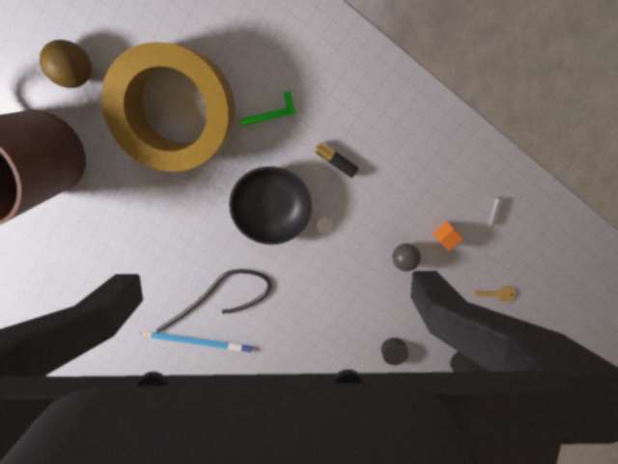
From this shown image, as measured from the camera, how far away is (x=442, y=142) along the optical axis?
440mm

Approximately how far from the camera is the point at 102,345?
1.718 feet

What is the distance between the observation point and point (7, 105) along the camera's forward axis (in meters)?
0.411

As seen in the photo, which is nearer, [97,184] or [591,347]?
[97,184]

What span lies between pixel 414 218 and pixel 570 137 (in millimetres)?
1159

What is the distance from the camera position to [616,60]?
4.053ft

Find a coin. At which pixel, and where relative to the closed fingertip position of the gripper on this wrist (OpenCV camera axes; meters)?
(324,224), offset (0.029, -0.027, 0.335)

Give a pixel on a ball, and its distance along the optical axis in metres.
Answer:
(407, 257), 0.455 metres

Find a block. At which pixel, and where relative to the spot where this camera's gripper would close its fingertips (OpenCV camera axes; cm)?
(447,236), offset (16.8, -1.3, 32.2)

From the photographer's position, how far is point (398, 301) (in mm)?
513

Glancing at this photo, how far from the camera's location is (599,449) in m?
1.867

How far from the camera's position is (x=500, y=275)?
0.504 metres

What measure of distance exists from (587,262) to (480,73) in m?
0.921

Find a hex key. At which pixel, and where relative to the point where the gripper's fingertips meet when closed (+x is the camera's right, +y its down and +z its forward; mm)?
(273, 113), offset (-26, -141, 282)

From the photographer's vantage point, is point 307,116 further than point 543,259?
No

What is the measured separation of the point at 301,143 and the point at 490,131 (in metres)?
0.205

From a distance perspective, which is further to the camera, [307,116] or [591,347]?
[591,347]

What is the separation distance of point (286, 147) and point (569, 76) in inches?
48.34

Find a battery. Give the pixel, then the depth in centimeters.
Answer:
[336,159], 42.8 centimeters

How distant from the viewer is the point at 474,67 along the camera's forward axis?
1229 millimetres

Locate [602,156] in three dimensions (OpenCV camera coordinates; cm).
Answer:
(98.2, -25.4, 134.6)

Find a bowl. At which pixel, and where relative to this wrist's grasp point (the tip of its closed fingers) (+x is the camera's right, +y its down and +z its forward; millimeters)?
(270, 205), offset (-33, -48, 322)

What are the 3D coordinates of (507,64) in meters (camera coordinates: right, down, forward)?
(0.607, -0.513, 1.229)
